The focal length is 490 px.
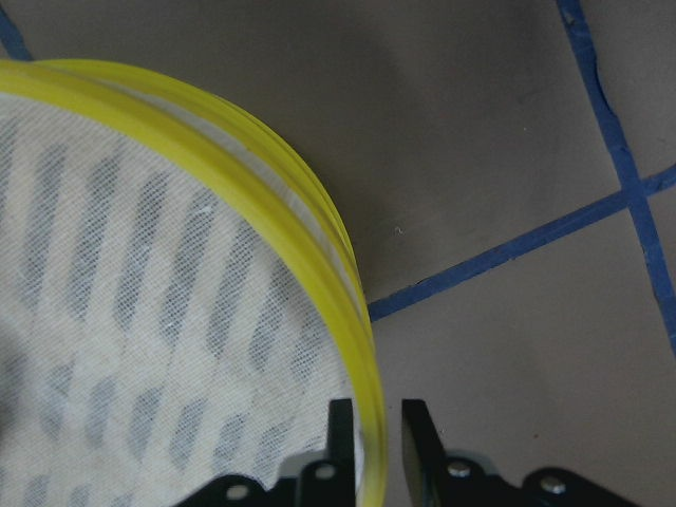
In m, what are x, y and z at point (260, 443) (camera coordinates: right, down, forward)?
(-0.028, 0.067, 0.172)

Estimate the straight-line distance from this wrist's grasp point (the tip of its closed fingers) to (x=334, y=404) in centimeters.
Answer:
1.9

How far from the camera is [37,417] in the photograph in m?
0.172

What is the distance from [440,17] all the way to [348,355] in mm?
174

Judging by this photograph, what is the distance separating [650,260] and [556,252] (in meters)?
0.051

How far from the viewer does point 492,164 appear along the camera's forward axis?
0.804 feet

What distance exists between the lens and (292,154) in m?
0.233

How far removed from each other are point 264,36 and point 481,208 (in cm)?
13.4

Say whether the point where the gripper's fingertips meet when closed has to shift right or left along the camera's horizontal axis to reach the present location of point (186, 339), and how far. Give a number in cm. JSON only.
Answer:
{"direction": "left", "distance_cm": 6.3}

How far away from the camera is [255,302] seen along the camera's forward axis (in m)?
0.156

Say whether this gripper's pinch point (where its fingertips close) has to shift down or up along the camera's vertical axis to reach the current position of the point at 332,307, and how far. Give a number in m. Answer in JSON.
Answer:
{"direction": "up", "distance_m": 0.044}

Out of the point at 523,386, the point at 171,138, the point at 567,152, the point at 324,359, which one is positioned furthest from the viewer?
the point at 523,386

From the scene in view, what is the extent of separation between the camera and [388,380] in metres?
0.271

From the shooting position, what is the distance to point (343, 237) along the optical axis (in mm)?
244

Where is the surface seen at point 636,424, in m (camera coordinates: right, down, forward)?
(0.170, 0.098, 0.280)

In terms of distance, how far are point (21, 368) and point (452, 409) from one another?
0.685 ft

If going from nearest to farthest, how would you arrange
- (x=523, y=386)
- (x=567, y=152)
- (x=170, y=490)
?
(x=170, y=490) < (x=567, y=152) < (x=523, y=386)

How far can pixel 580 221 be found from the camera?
0.253m

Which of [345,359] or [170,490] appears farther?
[170,490]

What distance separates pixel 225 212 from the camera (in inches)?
5.76

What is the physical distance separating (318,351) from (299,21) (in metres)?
0.157

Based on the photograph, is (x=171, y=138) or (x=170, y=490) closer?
(x=171, y=138)

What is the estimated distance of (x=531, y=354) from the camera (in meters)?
0.269

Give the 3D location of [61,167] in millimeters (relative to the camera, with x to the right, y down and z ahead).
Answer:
(-82, -25, 144)

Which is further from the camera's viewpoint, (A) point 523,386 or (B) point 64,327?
(A) point 523,386

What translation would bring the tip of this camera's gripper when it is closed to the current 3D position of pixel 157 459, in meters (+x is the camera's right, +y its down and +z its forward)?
(-0.078, 0.017, 0.017)

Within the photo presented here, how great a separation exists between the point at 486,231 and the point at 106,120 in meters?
0.190
